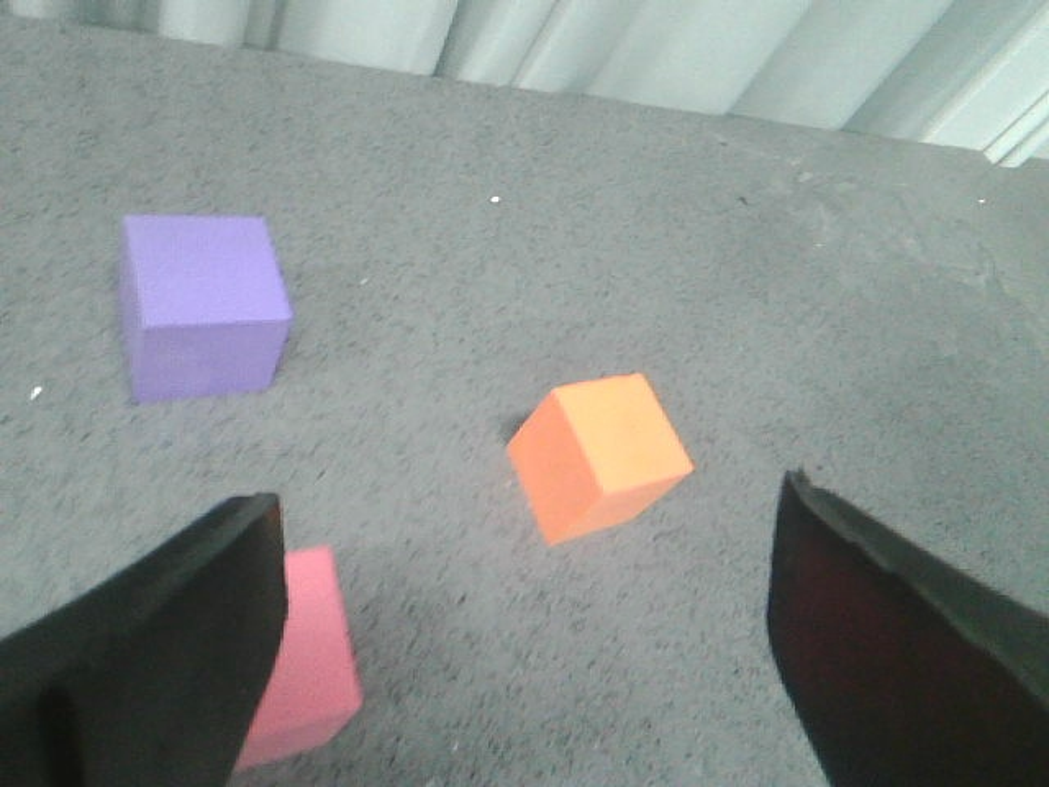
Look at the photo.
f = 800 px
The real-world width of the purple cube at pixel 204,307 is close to 3.0 inches.
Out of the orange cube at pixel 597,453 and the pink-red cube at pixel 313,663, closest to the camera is the pink-red cube.
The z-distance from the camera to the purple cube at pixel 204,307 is 13.6 inches.
